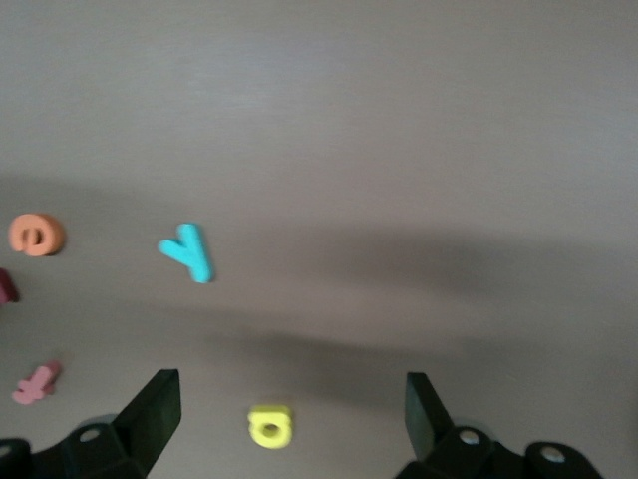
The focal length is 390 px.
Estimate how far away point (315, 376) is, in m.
0.238
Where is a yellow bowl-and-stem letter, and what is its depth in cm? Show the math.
Pixel: (270, 426)
Endpoints: (248, 427), (292, 427)
Apparent size = 292 - 248 = 44 px
Real size ≈ 2.7 cm
Depth = focal length * real size / apparent size = 390 * 2.7 / 44 = 23.9 cm
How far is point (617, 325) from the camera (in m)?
0.221
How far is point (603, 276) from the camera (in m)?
0.216
